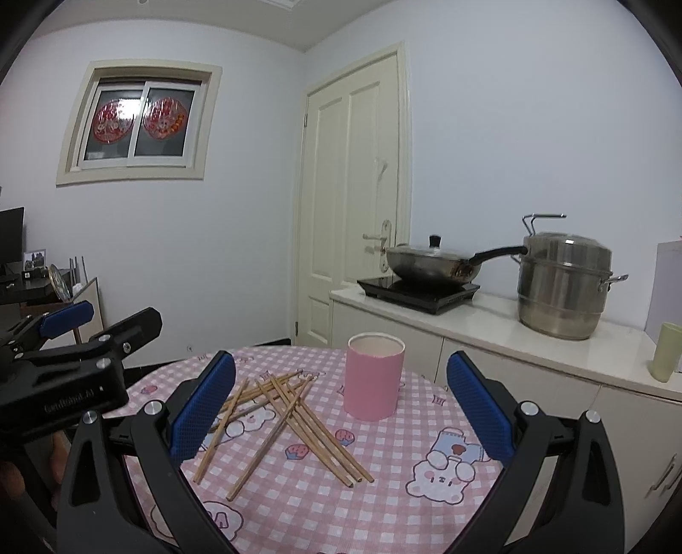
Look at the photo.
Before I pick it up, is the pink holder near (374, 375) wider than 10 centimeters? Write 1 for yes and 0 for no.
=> 0
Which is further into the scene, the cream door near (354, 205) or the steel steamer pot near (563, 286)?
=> the cream door
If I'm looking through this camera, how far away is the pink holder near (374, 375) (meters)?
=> 0.322 meters
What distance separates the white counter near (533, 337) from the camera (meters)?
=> 0.467 meters
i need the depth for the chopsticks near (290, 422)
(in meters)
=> 0.313 meters
